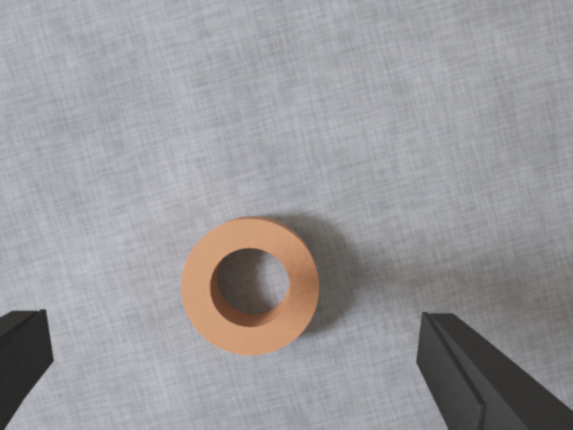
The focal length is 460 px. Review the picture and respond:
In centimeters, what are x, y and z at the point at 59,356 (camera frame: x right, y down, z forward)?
(-10.1, 6.3, 20.2)

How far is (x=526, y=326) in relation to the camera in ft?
0.660

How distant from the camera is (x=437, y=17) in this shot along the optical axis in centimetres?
19.3

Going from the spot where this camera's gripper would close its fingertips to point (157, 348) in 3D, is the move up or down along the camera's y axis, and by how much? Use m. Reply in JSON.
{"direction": "down", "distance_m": 0.027}

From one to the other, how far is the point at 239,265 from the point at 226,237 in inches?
0.95

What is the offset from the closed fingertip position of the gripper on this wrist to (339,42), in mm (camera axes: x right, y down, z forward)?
(36, -106, 73)

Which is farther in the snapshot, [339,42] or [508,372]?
[339,42]

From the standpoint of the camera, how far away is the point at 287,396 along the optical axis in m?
0.203

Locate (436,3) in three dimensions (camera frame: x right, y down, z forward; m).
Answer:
(0.064, -0.090, 0.193)

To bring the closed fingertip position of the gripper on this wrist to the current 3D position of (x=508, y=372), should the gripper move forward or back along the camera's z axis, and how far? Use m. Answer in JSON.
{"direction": "back", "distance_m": 0.032}

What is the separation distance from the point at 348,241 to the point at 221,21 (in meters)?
0.109

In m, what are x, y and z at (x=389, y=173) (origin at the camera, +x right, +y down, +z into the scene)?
(0.044, -0.018, 0.197)

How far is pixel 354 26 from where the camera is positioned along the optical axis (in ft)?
0.635

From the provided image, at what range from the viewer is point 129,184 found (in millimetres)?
198

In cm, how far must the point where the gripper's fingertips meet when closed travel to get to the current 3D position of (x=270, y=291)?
7.9

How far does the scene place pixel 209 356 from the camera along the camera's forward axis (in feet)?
0.663

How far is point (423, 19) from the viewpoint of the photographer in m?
0.193

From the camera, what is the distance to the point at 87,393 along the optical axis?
203 mm

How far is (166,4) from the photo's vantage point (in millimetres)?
193

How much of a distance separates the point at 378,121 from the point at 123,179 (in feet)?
0.371

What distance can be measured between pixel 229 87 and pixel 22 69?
89 mm

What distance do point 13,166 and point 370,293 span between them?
16.5 centimetres

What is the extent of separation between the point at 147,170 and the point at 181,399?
0.336ft

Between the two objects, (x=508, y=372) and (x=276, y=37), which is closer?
(x=508, y=372)
